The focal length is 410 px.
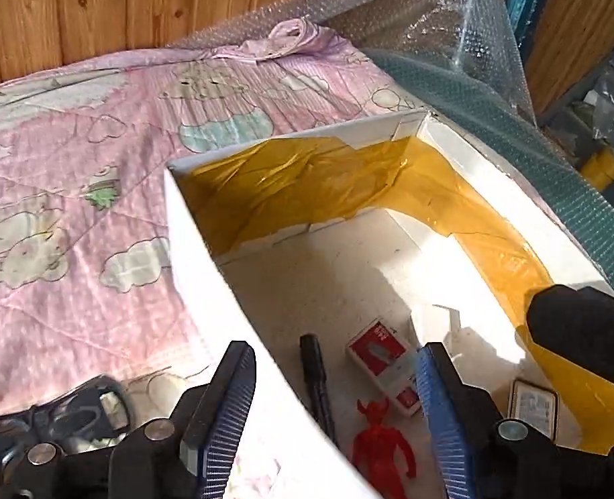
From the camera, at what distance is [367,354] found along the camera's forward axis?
28.5 centimetres

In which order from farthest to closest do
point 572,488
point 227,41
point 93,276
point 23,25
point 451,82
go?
1. point 451,82
2. point 227,41
3. point 23,25
4. point 93,276
5. point 572,488

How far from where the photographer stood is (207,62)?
0.53m

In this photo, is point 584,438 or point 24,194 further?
point 24,194

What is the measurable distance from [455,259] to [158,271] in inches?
9.97

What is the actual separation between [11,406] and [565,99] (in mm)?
1657

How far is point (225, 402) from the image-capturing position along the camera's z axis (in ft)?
0.30

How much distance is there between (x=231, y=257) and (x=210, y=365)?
0.09 m

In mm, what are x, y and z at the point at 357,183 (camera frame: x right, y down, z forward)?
(42, -56, 345)

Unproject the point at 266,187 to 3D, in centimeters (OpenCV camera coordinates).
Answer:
(-2.8, -4.2, 27.9)

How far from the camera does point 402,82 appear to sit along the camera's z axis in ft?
2.03

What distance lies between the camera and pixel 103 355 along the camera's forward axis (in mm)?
262

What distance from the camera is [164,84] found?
1.566ft

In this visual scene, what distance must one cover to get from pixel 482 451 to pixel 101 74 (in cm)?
56.7

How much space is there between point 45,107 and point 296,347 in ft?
1.35

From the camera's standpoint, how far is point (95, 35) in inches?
17.14

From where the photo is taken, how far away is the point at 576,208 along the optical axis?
51.0 cm

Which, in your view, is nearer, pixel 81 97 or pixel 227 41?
pixel 81 97

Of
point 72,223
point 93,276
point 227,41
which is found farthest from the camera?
point 227,41

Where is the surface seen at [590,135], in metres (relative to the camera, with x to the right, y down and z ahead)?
(0.964, -0.391, 1.132)

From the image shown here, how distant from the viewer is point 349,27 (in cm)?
61.9

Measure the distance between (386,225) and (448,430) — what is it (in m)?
0.32

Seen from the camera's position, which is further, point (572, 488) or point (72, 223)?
point (72, 223)
